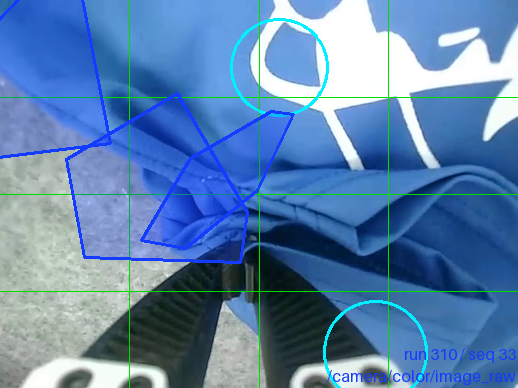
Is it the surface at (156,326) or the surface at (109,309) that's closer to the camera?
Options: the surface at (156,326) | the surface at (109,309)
the surface at (156,326)

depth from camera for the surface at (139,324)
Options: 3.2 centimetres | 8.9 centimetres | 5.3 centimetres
8.9 centimetres

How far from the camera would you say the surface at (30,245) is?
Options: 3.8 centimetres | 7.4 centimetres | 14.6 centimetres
14.6 centimetres

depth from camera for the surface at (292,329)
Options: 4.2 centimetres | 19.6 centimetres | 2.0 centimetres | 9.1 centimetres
9.1 centimetres

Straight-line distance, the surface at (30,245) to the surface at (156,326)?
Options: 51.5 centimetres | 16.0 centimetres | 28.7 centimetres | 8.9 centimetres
8.9 centimetres

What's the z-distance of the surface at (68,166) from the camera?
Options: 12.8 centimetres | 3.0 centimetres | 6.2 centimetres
12.8 centimetres

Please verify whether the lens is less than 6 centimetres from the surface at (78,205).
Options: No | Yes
No

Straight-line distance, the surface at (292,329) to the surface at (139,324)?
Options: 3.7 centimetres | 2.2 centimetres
3.7 centimetres

